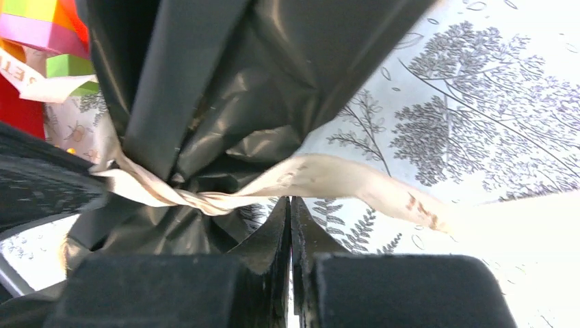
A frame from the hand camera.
Measured from the camera, pixel (200, 47) is 10.2 cm away.
Out of pixel (270, 243) and pixel (522, 275), the one further from the camera is pixel (522, 275).
Between pixel (431, 39) and pixel (111, 132), the greater distance from the camera belongs to pixel (431, 39).
The estimated distance from pixel (535, 162) to pixel (111, 132) is 20.9 cm.
The camera sees pixel (535, 162) at a depth of 14.8 cm.
The distance between the lens and pixel (524, 290) is 14.9 cm.
